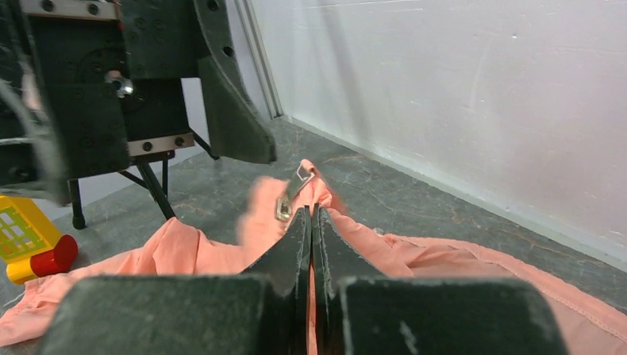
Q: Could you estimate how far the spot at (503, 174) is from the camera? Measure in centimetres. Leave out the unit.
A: 41.4
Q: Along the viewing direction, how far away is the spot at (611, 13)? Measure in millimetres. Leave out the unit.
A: 265
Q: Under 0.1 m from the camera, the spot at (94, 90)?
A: No
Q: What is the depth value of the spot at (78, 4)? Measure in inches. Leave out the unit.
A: 7.3
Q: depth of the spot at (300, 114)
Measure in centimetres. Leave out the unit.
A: 81.8
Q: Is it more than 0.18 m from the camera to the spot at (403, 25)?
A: Yes
